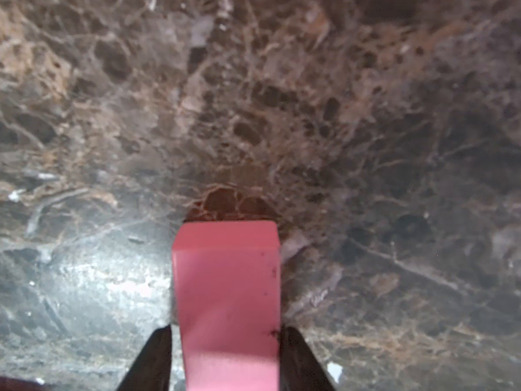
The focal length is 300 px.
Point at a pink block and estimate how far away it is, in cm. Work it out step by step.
Position in the image: (227, 253)
Edge pixels: (179, 324), (280, 324)
Size in the image = 280 - 179 = 101 px
Physical size ≈ 2.8 cm
Distance from the camera = focal length × physical size / size in the image = 300 × 2.8 / 101 = 8.3 cm
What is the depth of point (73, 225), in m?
0.095
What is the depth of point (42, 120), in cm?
8.5
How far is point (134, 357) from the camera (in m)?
0.109
